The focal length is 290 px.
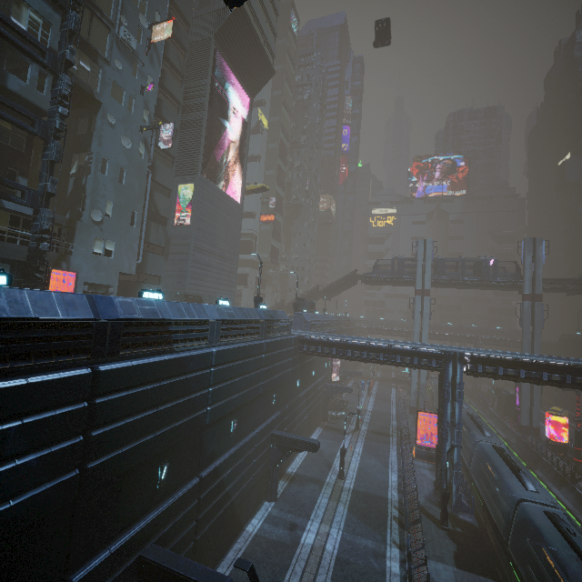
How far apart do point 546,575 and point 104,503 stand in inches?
721

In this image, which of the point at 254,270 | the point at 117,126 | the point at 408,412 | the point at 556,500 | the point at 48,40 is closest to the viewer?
the point at 48,40

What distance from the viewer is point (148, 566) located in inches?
407

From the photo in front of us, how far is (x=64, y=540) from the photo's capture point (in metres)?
8.19

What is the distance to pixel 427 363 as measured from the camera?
23.3m

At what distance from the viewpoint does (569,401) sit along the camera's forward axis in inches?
2109

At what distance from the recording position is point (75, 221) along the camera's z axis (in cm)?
1997

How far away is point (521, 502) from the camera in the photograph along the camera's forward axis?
633 inches

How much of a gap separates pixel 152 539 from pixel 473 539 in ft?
66.9

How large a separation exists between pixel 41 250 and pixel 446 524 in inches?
1213

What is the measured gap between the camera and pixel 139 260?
25.3 metres

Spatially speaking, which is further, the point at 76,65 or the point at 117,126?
the point at 117,126

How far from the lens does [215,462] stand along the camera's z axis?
598 inches

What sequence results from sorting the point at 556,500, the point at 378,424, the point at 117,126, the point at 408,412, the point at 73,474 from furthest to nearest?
the point at 408,412, the point at 378,424, the point at 556,500, the point at 117,126, the point at 73,474

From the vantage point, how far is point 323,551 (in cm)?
1739

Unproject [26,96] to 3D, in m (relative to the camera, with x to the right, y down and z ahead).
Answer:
(-15.46, -11.36, 17.03)

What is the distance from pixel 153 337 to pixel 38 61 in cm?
1749

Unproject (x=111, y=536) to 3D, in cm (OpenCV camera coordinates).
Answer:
(-593, 812, 961)

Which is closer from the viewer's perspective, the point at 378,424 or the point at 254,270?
the point at 378,424

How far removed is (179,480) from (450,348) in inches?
829

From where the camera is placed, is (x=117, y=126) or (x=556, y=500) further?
(x=556, y=500)

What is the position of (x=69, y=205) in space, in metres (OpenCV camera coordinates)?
(-16.37, -6.35, 21.52)

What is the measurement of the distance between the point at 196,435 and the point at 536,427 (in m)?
46.8
